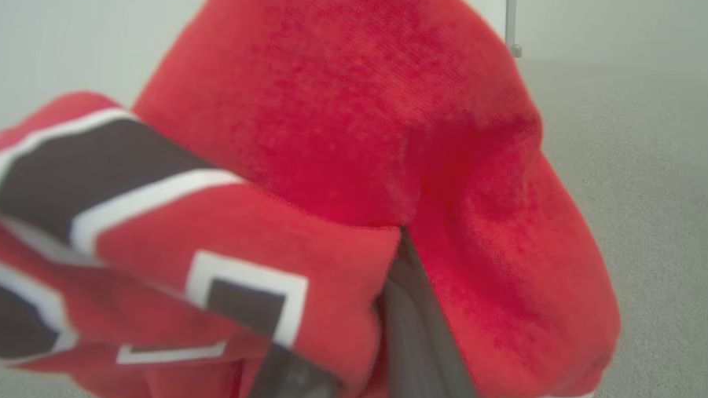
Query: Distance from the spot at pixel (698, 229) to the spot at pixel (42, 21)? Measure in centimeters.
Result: 58.0cm.
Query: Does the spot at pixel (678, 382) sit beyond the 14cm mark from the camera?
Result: Yep.
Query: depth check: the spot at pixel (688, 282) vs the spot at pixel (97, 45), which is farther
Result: The spot at pixel (97, 45).
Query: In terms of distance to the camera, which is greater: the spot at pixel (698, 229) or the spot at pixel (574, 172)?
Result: The spot at pixel (574, 172).
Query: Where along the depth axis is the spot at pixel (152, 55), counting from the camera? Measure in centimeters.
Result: 40.7cm.
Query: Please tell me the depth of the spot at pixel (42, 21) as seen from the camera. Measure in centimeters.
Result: 33.6cm.
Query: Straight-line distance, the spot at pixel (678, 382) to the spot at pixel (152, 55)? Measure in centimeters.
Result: 50.9cm.
